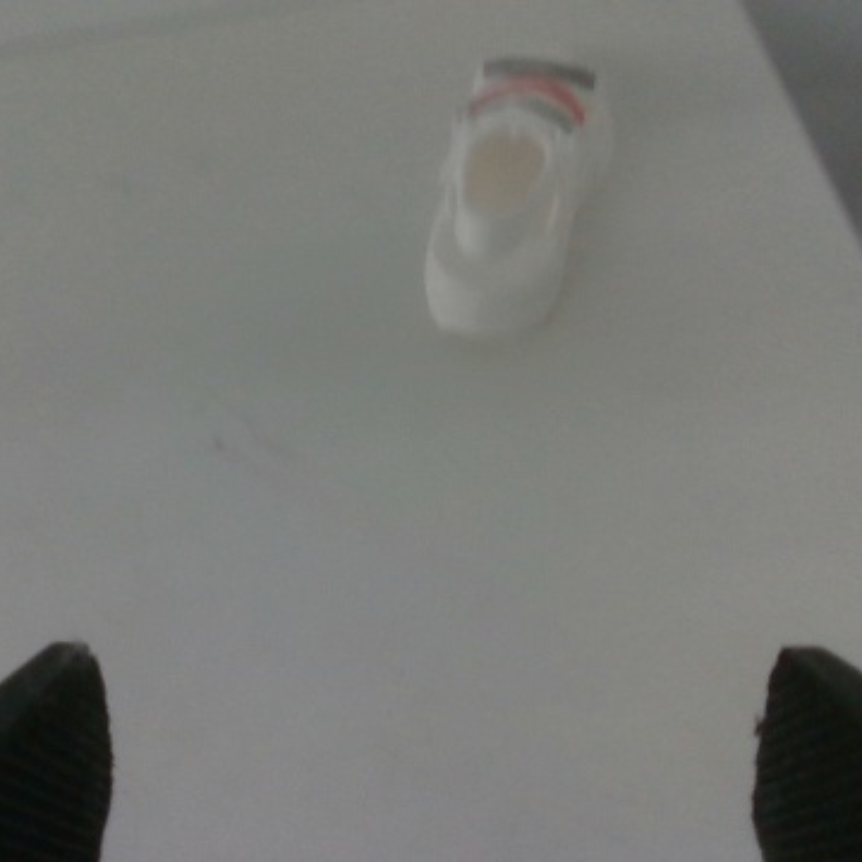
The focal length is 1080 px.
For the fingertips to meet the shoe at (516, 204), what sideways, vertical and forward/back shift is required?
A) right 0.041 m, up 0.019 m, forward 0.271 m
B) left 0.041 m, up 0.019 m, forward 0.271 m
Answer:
A)
